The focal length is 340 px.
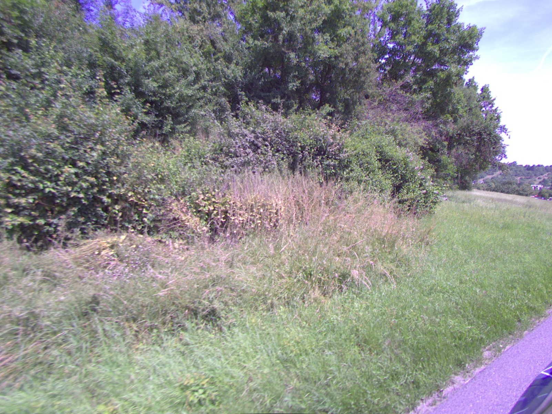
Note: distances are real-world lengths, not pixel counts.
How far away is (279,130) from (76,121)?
434 cm

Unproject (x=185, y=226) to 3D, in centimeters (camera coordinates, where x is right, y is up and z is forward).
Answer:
(-159, -32, 599)

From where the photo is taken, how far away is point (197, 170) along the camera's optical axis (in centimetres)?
696

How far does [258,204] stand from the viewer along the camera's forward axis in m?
6.87

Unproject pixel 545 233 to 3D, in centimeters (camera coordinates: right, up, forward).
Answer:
(1122, -107, 1422)

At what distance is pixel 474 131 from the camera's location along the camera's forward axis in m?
25.9

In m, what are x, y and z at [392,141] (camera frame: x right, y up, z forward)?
(4.03, 2.18, 11.84)

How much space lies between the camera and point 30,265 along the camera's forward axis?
388 centimetres

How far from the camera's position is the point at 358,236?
20.5 feet

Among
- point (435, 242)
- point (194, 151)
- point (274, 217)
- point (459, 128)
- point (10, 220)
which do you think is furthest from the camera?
point (459, 128)

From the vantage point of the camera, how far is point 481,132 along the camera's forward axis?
26772 millimetres

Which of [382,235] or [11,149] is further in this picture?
[382,235]

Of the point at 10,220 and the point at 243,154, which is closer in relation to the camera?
the point at 10,220

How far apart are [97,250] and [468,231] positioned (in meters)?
11.4

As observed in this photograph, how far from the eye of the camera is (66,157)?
5128 mm

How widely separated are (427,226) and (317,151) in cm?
401

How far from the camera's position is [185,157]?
787 cm

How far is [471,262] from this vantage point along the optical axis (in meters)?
7.62

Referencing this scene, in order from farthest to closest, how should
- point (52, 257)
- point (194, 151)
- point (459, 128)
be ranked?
point (459, 128) → point (194, 151) → point (52, 257)

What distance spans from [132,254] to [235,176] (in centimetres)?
269

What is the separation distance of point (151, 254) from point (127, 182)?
1496 mm

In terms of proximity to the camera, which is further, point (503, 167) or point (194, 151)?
point (503, 167)

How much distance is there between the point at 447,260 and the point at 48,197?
781cm
